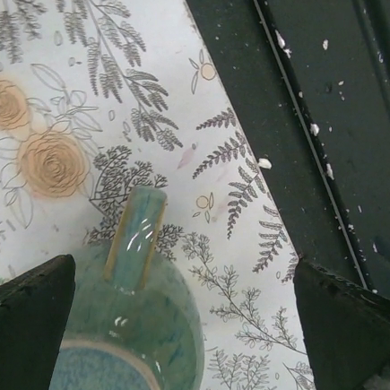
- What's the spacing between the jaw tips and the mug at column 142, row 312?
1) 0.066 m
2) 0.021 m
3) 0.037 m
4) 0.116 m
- 3
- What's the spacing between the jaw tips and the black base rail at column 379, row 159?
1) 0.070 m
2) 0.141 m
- 2
